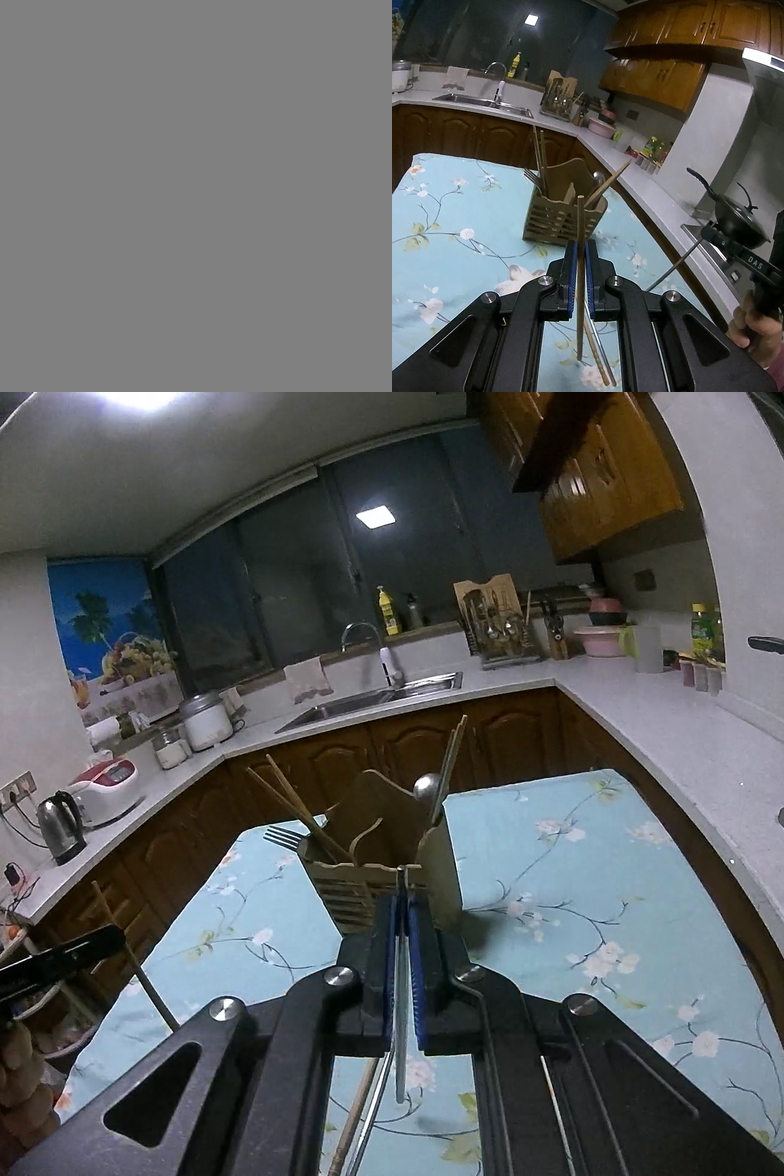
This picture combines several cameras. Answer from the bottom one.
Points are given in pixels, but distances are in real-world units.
the spot at pixel (283,727)–the spot at pixel (172,632) distance:
1355 millimetres
the spot at pixel (430,890)–the spot at pixel (371,950) distance:
257 millimetres
the spot at pixel (325,850)–the spot at pixel (96,856) distance:
983 millimetres
the spot at pixel (430,890) camera range:
332 millimetres
the spot at pixel (325,850) range from camera:
401 millimetres
the spot at pixel (283,727) minus the spot at pixel (96,856) depth:
789 millimetres
depth margin the spot at pixel (172,632) over the spot at pixel (517,554):
502 millimetres
the spot at pixel (371,950) depth value:
84 millimetres
